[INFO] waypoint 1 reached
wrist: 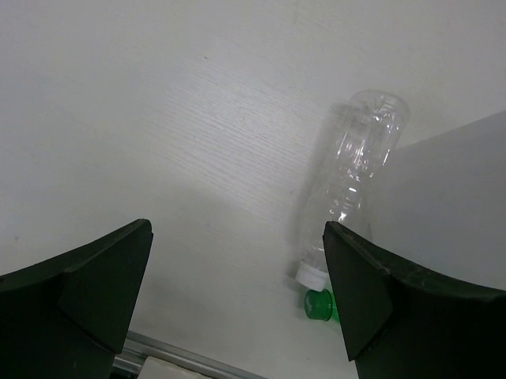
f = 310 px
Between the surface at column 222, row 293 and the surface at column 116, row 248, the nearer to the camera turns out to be the surface at column 116, row 248.
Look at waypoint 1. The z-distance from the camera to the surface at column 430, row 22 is 366 mm.
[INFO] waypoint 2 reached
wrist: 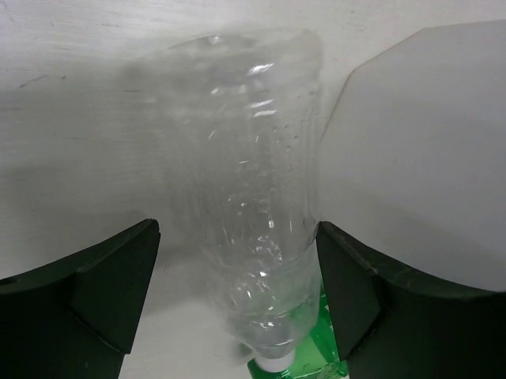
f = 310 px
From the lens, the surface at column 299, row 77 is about 164 mm away.
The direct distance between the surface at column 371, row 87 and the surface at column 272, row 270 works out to 123 mm.
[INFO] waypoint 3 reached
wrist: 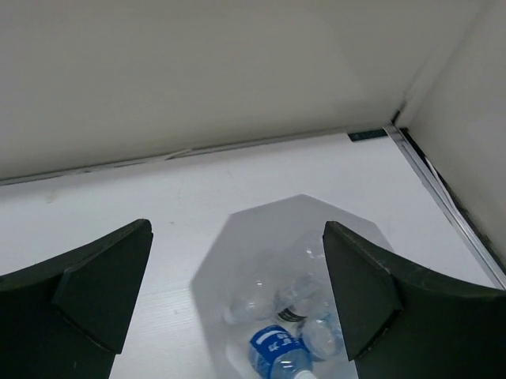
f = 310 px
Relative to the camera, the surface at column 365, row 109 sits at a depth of 799 mm.
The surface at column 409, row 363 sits 73 mm from the camera.
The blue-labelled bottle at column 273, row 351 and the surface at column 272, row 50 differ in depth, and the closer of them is the blue-labelled bottle at column 273, row 351.
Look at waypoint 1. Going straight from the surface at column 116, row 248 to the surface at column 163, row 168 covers 217 mm.
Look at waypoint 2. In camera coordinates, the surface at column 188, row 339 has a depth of 223 mm.
